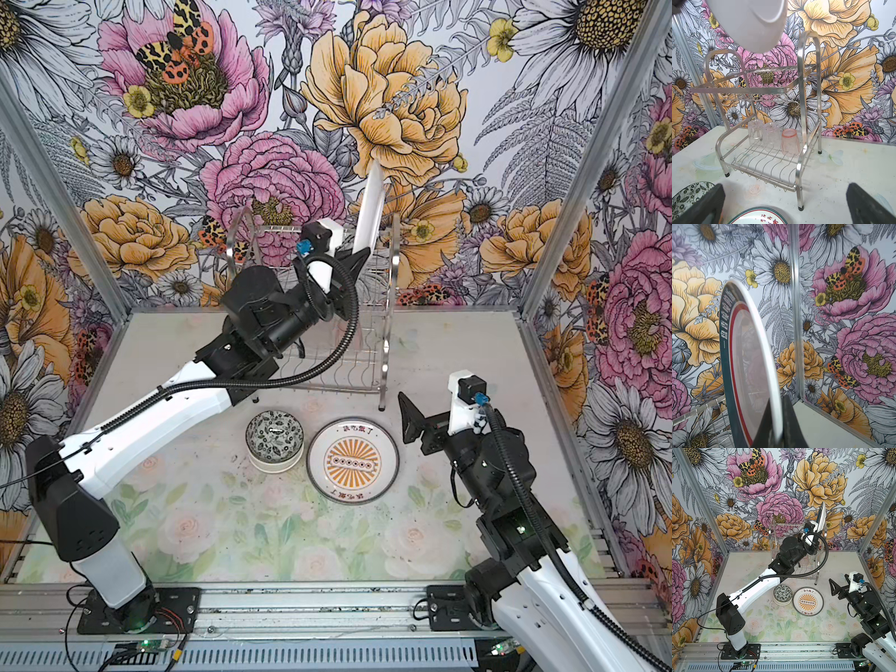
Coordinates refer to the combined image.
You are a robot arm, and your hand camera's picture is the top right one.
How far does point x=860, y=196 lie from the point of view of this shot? 0.074m
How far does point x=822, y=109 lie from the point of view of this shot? 0.606m
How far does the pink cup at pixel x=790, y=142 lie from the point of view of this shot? 0.432m
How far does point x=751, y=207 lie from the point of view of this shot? 0.369m
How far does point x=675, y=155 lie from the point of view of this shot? 0.653m
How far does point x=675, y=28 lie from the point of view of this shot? 0.706m
